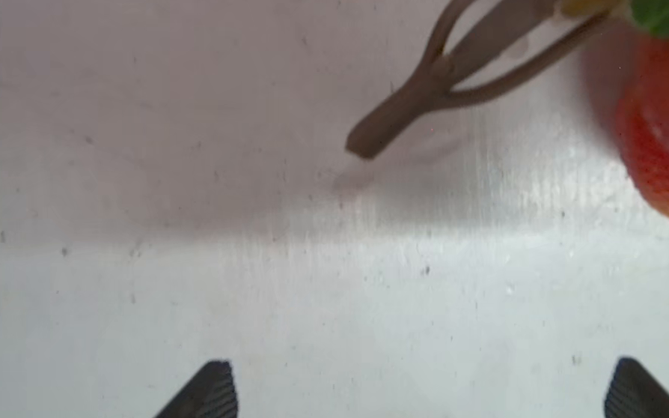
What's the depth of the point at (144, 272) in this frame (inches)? 6.2 inches
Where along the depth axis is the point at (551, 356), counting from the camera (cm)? 15.5 centimetres
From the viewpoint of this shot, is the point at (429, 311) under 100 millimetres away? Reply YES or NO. NO
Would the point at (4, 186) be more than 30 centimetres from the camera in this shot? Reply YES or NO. NO
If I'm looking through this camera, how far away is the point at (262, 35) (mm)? 126 millimetres
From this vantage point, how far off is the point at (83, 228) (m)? 0.154 metres
